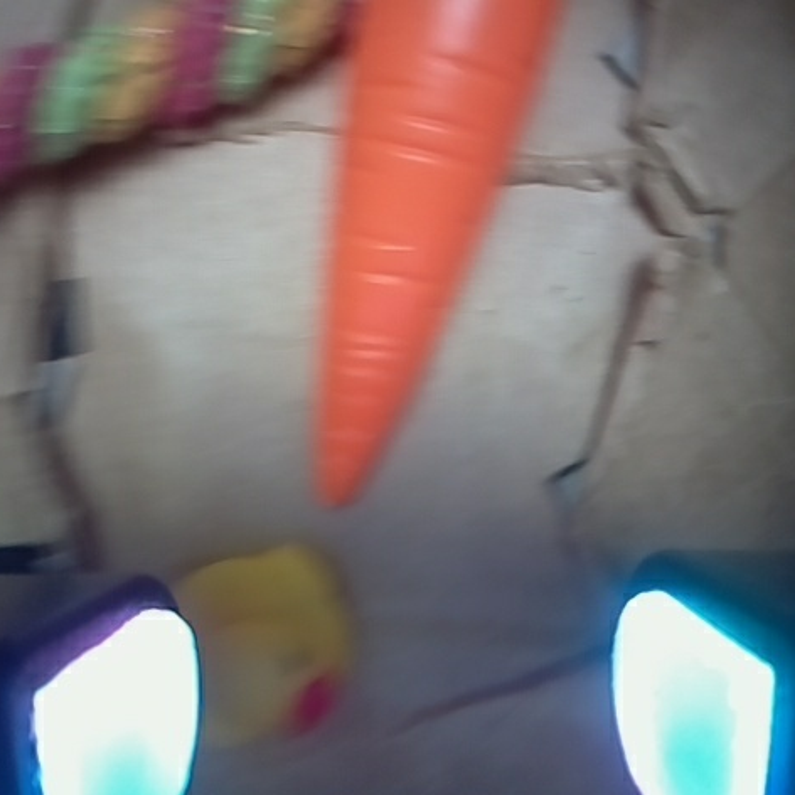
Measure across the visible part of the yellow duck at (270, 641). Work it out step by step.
Physical span ~ 3.0 cm
Opposite edges: (250, 554), (291, 731)
Apparent span = sqrt((291 - 250)**2 + (731 - 554)**2) = 182 px
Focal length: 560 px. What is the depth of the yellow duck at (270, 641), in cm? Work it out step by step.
Depth = focal length * physical span / apparent span = 560 * 3.0 / 182 = 9.2 cm
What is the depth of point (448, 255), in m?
0.083
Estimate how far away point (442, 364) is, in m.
0.102
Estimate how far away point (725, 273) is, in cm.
10.0
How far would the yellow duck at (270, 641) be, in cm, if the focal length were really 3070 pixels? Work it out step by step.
Depth = focal length * physical span / apparent span = 3070 * 3.0 / 182 = 50.6 cm
